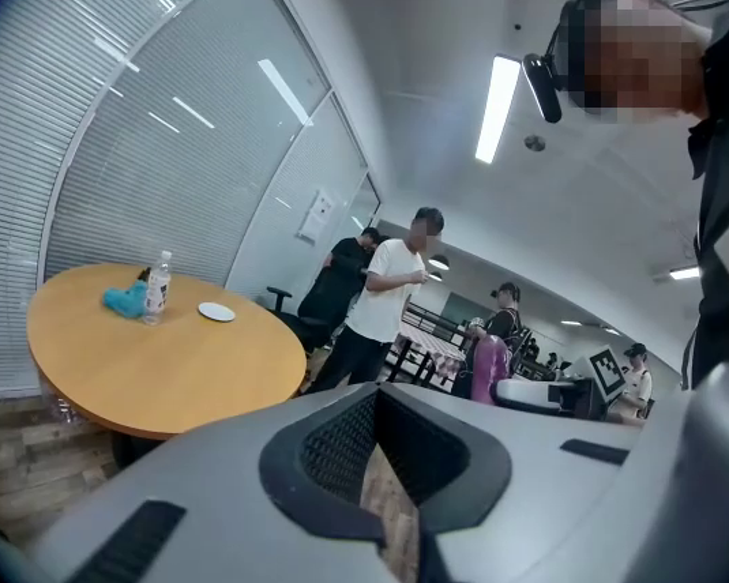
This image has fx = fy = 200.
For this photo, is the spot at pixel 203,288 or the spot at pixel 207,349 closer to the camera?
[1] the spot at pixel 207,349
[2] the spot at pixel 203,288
1
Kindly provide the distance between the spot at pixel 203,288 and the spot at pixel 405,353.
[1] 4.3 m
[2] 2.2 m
2
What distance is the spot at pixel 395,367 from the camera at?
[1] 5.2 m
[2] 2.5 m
2
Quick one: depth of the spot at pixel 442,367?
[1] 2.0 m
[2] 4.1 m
1
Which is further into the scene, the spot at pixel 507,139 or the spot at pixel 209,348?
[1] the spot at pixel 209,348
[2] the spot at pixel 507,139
2
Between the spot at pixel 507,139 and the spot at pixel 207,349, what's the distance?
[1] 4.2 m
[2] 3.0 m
2
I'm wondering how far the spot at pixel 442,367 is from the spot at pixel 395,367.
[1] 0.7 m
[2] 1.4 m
1
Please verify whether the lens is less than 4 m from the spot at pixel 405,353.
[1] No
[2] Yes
2
